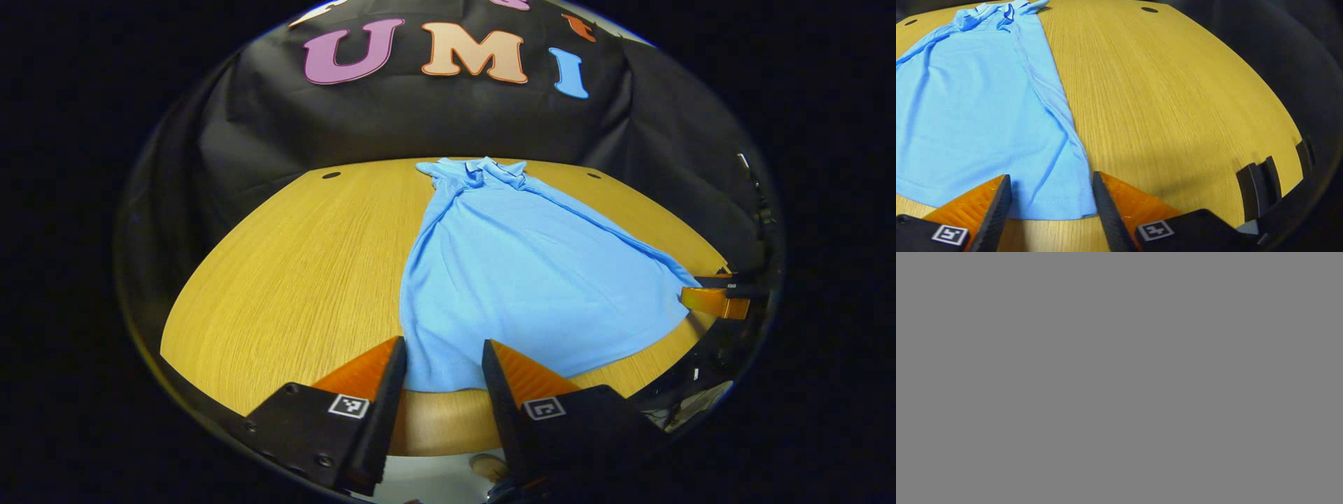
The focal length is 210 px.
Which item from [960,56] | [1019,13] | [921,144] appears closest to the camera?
[921,144]

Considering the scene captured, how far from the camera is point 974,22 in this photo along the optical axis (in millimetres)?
295

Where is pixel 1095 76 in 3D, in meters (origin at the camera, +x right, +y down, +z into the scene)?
(-0.031, -0.074, 0.262)

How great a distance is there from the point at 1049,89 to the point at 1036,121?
52 mm

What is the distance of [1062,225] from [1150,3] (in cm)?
75.1

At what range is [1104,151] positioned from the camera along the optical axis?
19.2 cm

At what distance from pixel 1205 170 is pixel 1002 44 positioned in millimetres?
369

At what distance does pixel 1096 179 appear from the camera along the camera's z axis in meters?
0.151

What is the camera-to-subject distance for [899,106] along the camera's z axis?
5.57 inches

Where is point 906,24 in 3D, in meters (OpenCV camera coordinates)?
(-0.698, -0.380, 0.292)

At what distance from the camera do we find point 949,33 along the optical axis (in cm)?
26.2

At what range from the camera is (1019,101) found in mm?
207

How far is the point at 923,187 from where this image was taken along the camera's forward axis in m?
0.111

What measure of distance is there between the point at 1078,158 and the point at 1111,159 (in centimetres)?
3.1

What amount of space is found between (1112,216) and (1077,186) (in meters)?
0.066

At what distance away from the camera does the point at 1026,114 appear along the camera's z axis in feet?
0.649

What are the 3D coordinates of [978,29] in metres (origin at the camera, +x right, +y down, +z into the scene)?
(-0.284, -0.230, 0.298)

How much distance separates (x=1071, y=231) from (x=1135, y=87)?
203mm

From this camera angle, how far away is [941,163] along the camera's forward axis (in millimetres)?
132

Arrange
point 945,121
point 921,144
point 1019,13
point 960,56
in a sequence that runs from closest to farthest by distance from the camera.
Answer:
1. point 921,144
2. point 945,121
3. point 960,56
4. point 1019,13

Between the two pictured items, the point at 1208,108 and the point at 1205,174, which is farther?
the point at 1208,108

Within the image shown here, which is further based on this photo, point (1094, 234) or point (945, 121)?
point (945, 121)
